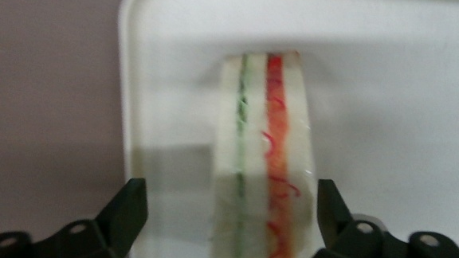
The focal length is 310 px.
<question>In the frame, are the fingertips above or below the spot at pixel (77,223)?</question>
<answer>The fingertips appear above the spot at pixel (77,223) in the frame.</answer>
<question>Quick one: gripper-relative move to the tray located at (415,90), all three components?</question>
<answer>12.0 centimeters to the right, 4.1 centimeters up and 5.3 centimeters forward, relative to the hand.</answer>
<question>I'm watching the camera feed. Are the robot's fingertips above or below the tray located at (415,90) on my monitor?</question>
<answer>The robot's fingertips appear below the tray located at (415,90) in the 2D image.</answer>
